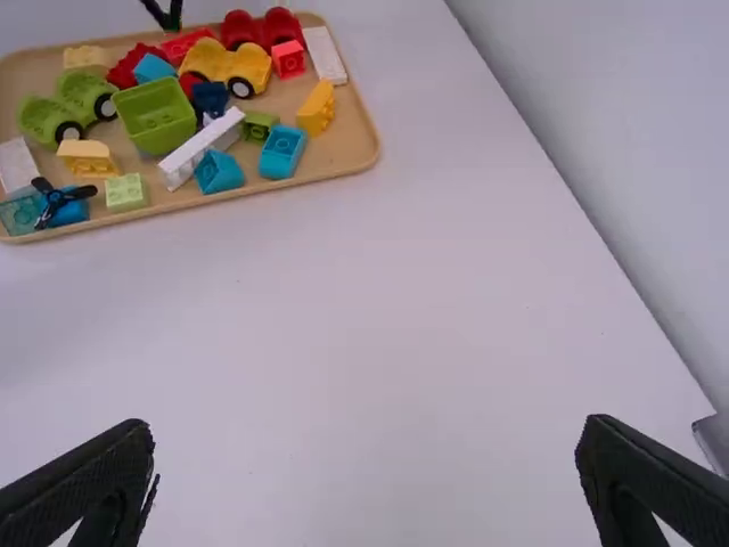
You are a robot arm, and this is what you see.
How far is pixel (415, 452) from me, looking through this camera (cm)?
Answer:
About 33.6 cm from the camera.
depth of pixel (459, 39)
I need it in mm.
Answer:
577 mm, roughly.
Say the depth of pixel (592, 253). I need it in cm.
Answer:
Depth: 43.2 cm.
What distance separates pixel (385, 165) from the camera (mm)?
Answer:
468 mm from the camera.
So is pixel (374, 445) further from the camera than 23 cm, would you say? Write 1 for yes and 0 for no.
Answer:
1
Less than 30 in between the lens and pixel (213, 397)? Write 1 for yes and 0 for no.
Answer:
1
